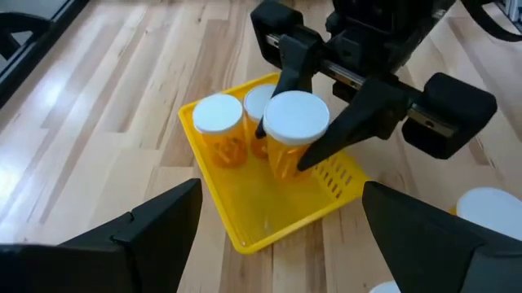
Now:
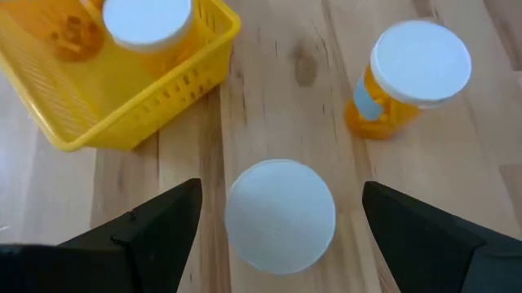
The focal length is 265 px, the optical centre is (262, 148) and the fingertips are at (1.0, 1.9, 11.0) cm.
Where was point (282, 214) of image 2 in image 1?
out of view
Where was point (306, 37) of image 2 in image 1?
[387, 172]
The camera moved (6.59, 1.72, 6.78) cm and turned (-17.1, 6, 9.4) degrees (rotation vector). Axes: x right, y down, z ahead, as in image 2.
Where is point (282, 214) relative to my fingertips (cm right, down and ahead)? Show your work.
Same point in image 1: out of view, so can't triangulate
Depth by eye: about 10.6 cm
Right of the camera = (x - centre x) * depth / focal length = (282 - 262) * 10.6 / 265 = 0.8 cm
Down from the camera = (y - centre y) * depth / focal length = (214 - 148) * 10.6 / 265 = 2.6 cm
Offset = (right, down, depth) - fingertips = (0.8, 2.6, 10.6) - (1.0, 1.9, 11.0) = (-0.2, 0.7, -0.4) cm
Would closing now pinch that exact spot? yes
